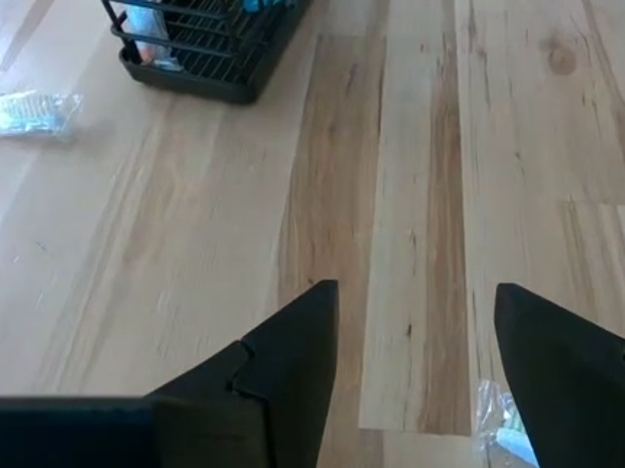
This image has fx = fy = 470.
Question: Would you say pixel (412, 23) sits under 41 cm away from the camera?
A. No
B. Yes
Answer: B. Yes

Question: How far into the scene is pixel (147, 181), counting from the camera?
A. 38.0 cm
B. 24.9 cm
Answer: B. 24.9 cm

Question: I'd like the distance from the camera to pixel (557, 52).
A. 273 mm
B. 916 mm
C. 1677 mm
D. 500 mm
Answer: A. 273 mm

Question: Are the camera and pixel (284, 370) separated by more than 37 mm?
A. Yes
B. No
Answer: A. Yes

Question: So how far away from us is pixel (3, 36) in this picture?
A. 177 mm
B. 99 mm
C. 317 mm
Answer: C. 317 mm

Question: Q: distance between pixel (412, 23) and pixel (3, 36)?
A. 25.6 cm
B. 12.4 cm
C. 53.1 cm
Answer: A. 25.6 cm

